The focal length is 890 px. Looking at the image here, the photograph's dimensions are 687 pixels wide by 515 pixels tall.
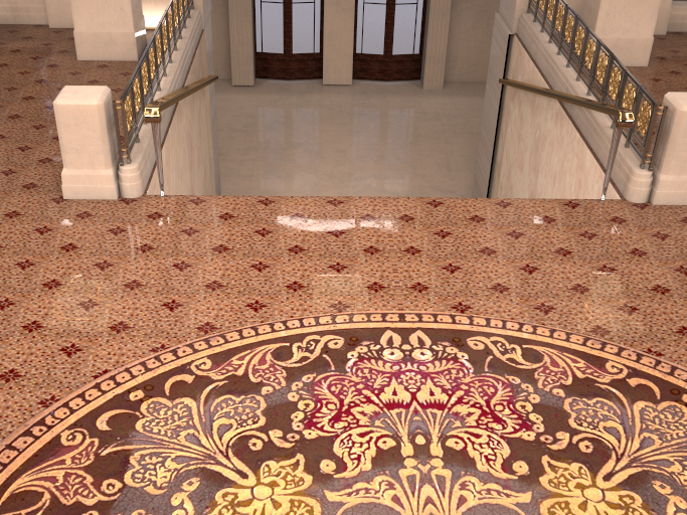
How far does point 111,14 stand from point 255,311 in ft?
18.9

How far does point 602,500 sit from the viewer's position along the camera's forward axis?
447cm

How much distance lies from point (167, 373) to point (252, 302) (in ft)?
3.10

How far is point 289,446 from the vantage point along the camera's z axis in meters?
4.76

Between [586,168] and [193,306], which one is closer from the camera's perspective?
[193,306]

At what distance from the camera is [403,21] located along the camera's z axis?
750 inches

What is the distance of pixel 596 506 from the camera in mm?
4430

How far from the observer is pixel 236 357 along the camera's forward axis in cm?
548

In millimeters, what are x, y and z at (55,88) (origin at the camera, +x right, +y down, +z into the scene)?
(-3085, -1799, 9741)

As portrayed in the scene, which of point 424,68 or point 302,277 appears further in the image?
point 424,68

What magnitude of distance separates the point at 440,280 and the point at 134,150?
2.96 metres

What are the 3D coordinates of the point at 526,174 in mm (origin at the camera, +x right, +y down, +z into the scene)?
(2198, -978, 10982)

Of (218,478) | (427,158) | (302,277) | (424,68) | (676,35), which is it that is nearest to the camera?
(218,478)

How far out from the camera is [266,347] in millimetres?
5591

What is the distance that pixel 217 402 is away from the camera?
5.08 meters

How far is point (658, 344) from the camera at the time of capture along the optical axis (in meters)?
5.74

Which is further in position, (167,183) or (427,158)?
(427,158)

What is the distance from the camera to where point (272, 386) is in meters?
5.23

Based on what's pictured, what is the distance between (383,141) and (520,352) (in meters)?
11.4

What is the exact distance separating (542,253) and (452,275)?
795 mm

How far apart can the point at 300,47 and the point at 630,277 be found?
13810 mm

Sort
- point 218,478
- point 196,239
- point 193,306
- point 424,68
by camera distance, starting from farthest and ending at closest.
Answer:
point 424,68
point 196,239
point 193,306
point 218,478

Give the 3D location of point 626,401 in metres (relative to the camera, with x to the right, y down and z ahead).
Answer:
(1.66, 0.85, 5.21)
